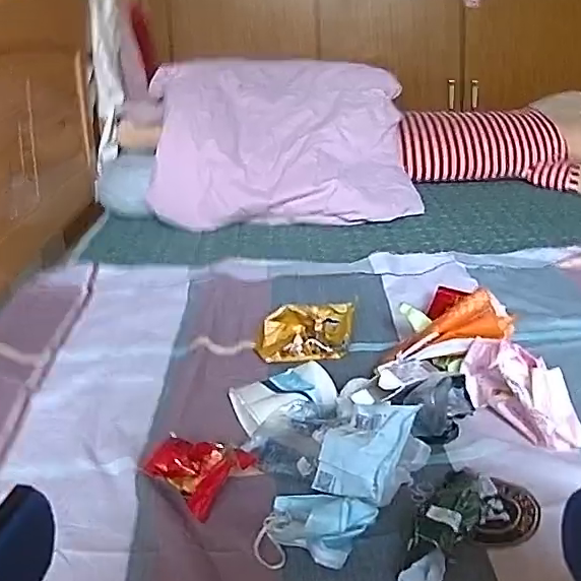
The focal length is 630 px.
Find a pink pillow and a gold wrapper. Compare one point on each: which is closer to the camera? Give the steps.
Pink pillow: pixel (282, 150), depth: about 111.4 cm
Gold wrapper: pixel (305, 330), depth: about 67.6 cm
Comparison: 67.6 < 111.4
Closer: gold wrapper
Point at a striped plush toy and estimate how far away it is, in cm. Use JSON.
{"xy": [536, 145], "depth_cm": 127.7}
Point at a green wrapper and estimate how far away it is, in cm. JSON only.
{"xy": [450, 511], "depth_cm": 41.0}
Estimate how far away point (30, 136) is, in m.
0.922
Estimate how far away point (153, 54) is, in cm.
149.6
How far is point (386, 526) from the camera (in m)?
0.468
